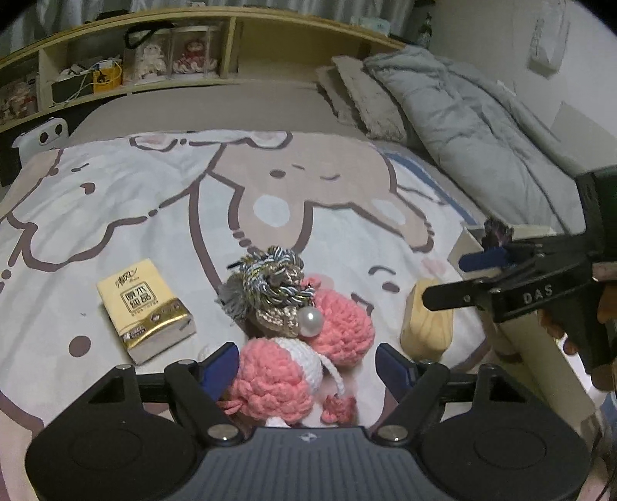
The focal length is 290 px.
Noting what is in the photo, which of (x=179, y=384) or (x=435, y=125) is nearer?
(x=179, y=384)

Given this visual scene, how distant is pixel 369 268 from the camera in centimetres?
29.8

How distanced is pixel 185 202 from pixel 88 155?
0.25 metres

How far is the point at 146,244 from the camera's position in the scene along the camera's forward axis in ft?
0.83

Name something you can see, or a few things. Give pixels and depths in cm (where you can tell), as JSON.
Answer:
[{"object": "grey duvet", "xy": [463, 127], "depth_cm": 57.7}, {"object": "braided rope knot", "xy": [270, 281]}, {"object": "shelf", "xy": [127, 66], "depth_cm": 65.6}, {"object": "yellow tissue pack", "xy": [145, 308], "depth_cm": 17.7}, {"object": "cartoon blanket", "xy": [135, 200], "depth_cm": 29.6}]

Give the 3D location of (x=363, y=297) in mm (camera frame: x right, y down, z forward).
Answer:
(52, 16, 265)

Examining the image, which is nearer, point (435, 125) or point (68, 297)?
point (68, 297)

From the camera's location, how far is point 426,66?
61.8 centimetres

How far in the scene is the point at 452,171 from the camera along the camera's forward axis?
1.947ft

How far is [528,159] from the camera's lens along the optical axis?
49.9 cm

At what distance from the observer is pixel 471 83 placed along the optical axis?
0.68 m

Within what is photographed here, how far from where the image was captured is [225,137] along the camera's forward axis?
45.4cm

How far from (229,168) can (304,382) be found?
0.34 meters

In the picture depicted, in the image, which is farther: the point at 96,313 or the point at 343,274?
the point at 343,274

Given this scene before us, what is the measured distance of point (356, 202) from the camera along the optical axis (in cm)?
38.4

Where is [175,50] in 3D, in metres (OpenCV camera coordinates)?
(-0.481, -0.838, 0.707)

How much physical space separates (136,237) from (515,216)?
25.53 inches

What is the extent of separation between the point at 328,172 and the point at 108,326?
14.87 inches
